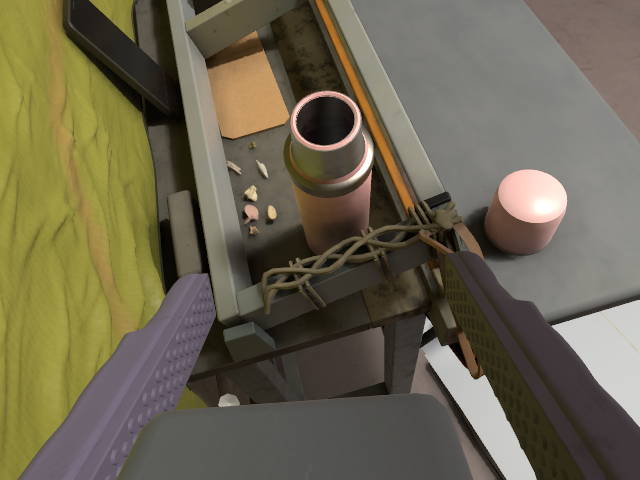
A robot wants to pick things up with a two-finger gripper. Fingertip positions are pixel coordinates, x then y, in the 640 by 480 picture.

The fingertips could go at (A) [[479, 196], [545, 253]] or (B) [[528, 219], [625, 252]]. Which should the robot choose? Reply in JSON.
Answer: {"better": "A", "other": "finger_hits_object"}

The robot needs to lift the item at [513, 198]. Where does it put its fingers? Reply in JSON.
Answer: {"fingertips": [[480, 197], [570, 231]]}

